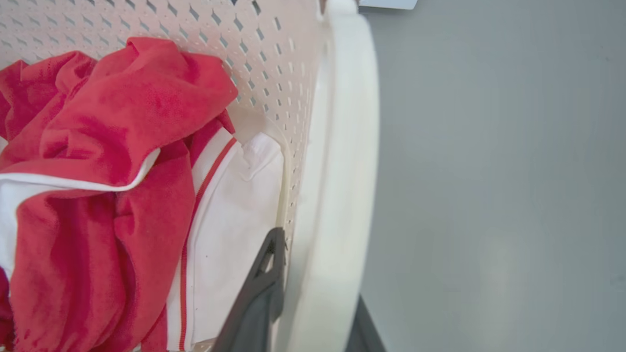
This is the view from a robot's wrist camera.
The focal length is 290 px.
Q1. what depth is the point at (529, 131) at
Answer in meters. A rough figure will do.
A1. From where the picture was taken, the point at (529, 131) is about 0.23 meters away.

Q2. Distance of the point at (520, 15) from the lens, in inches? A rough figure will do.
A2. From the lens, the point at (520, 15) is about 10 inches away.

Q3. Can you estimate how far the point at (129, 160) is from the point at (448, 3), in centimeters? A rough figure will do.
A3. Measured in 3D, the distance from the point at (448, 3) to the point at (129, 160) is 27 centimeters.

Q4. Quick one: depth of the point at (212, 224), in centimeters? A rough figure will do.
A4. The camera is separated from the point at (212, 224) by 16 centimeters.

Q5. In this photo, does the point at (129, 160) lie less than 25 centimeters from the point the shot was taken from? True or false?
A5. true

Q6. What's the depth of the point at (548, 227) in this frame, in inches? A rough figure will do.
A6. The point at (548, 227) sits 8 inches from the camera.

